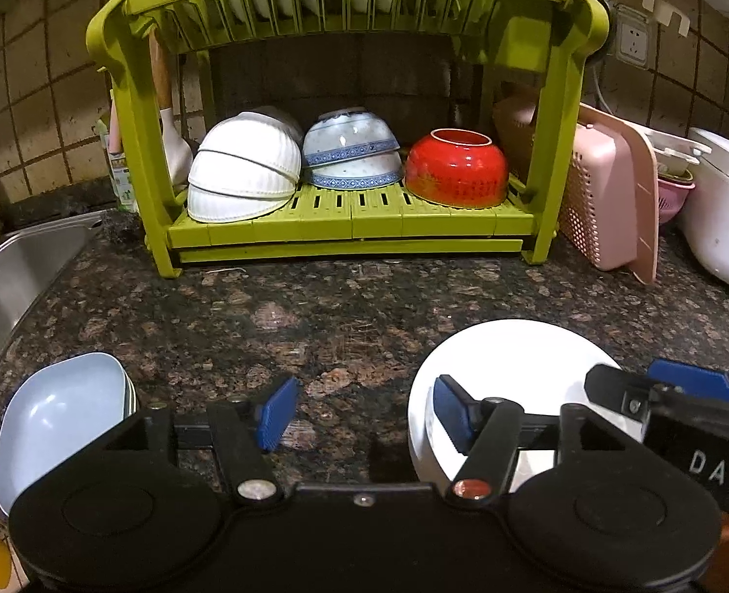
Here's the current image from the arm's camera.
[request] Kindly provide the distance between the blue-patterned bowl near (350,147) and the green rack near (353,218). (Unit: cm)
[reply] 9.5 cm
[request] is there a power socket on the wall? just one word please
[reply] yes
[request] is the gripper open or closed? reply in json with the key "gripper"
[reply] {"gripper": "open"}
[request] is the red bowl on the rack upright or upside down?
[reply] the red bowl is upside down.
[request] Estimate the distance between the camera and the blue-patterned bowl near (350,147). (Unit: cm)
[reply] Around 37.3 cm.
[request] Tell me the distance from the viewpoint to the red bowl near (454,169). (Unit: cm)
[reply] Depth: 33.6 cm.
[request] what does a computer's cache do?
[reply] keeps often-used data quick to reach
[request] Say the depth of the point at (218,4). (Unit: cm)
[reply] It's roughly 23.9 cm from the lens.
